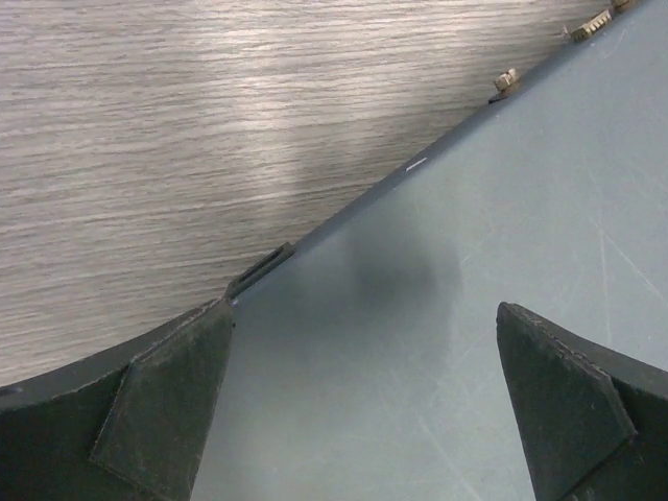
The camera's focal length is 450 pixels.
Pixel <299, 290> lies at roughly 0.167 m from the camera.
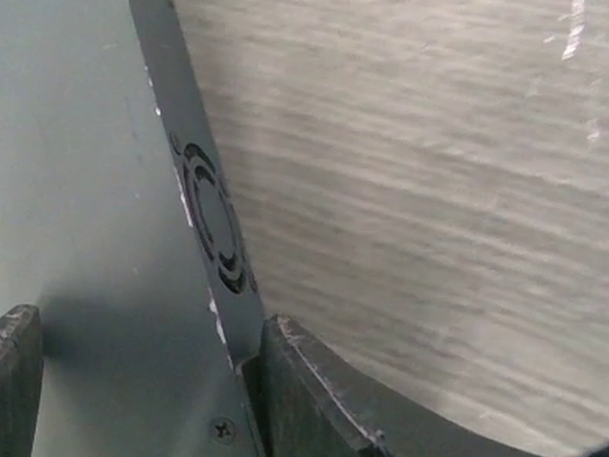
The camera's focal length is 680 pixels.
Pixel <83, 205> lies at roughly 0.143 m from the camera.
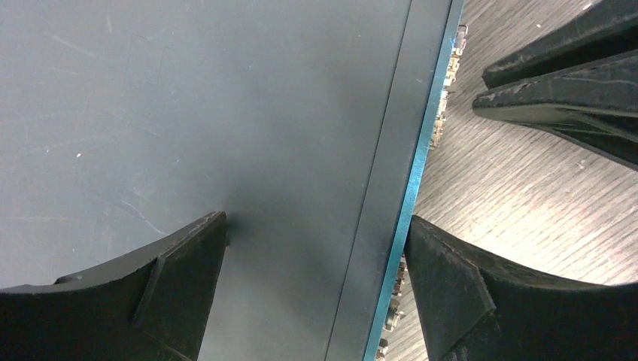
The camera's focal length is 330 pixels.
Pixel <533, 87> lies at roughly 0.102 m from the camera.
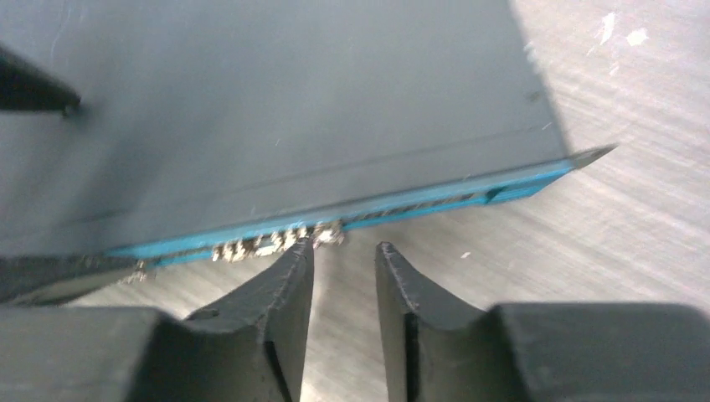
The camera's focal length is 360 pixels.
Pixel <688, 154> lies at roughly 0.186 m from the camera.
